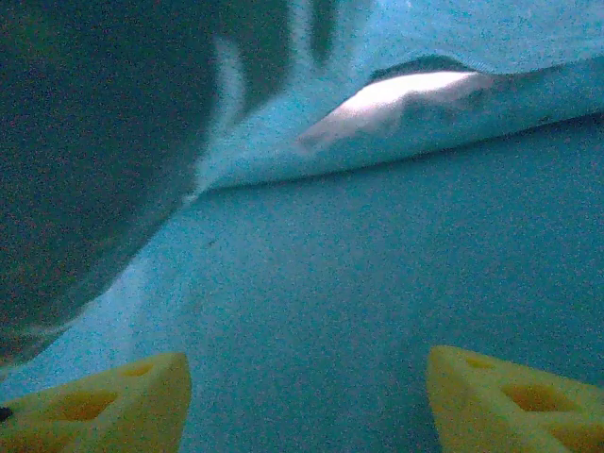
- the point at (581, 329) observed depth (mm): 98
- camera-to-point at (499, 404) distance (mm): 63
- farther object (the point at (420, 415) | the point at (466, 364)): point at (420, 415)
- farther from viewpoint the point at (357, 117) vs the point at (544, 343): point at (357, 117)
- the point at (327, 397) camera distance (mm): 107
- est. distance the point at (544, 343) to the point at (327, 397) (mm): 61
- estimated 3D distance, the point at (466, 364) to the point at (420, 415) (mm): 31
